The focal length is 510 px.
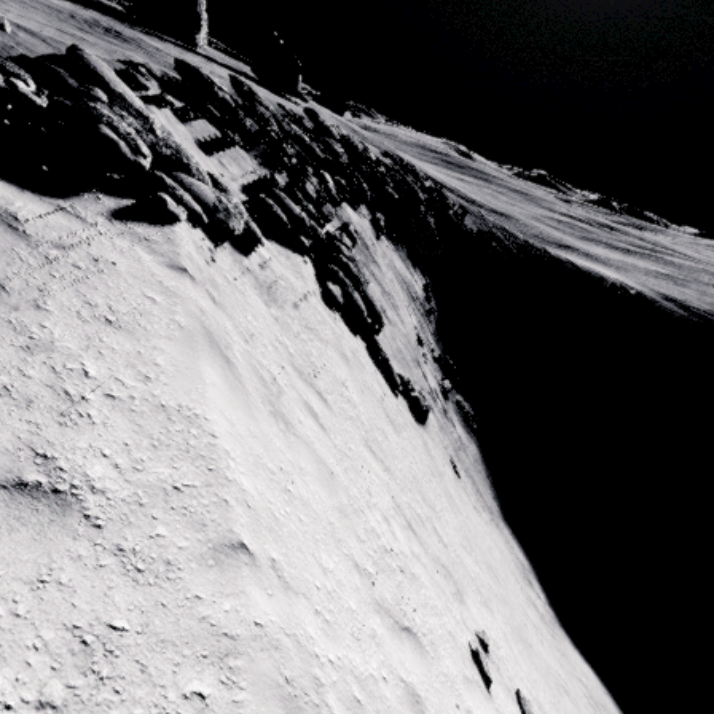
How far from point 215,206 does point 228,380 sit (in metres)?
4.57

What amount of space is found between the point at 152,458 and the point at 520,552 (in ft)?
63.7

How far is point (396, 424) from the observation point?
538 inches

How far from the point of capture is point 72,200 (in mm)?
6738

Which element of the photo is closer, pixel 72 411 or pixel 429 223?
pixel 72 411

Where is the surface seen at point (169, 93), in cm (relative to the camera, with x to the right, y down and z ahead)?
(-514, -728, 1421)

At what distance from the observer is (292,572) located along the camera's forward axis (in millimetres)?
4654

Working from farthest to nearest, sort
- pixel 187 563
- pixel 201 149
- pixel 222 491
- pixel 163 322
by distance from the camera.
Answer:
pixel 201 149, pixel 163 322, pixel 222 491, pixel 187 563

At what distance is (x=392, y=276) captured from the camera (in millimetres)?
22858

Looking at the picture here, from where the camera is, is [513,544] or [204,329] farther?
[513,544]

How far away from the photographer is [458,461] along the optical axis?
19036 millimetres

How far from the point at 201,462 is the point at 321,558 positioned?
5.82 ft

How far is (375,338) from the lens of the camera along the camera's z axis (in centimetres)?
1576

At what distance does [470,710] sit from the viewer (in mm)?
6825

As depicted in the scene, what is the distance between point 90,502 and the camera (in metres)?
3.61

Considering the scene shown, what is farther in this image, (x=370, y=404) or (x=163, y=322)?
(x=370, y=404)

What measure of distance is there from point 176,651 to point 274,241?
35.7 feet

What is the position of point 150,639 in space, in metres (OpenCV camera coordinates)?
(-1.25, 1.71, 3.19)

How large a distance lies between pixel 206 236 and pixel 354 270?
24.9ft

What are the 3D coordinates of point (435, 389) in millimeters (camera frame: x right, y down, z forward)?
(3281, 1336, 20947)

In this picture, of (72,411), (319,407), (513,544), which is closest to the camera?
(72,411)

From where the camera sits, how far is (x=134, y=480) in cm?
398

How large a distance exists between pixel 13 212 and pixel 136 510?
12.2 ft
